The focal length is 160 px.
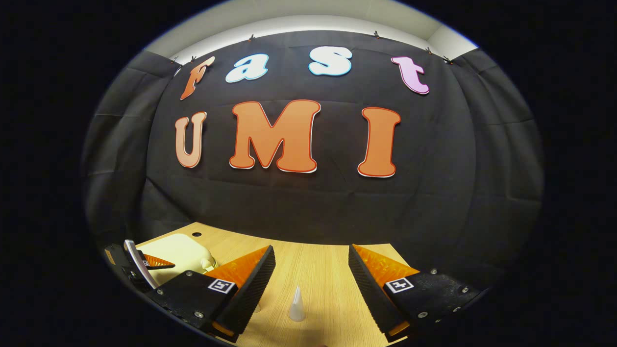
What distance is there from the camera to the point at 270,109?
0.56m

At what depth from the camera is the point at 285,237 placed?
2.146 feet

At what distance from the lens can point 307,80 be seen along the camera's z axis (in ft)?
1.78

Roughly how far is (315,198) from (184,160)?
2.288 feet

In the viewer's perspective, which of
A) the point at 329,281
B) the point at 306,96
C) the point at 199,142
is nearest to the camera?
the point at 329,281

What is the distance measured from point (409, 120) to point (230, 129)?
74.4 cm

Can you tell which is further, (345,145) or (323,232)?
(323,232)

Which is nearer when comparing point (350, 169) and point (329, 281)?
point (329, 281)

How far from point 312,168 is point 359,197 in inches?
8.74

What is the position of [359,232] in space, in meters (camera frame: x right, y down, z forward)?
(0.222, 0.288, 0.619)

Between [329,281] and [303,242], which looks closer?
[329,281]

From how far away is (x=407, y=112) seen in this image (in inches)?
19.98

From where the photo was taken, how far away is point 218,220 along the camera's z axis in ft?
2.21

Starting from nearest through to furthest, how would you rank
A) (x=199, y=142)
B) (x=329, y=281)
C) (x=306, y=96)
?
(x=329, y=281) → (x=306, y=96) → (x=199, y=142)

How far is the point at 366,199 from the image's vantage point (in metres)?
0.58

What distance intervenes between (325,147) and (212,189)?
54.8 centimetres

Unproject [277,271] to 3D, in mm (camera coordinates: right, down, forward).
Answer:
(-108, 385, 441)

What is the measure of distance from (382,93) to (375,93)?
3.5 cm

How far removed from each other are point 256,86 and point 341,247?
899mm

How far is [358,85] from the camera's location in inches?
20.47

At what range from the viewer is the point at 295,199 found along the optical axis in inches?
24.06

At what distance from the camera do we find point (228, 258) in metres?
0.47

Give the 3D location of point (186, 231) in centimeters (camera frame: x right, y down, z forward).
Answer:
(-63.7, 33.2, 58.6)
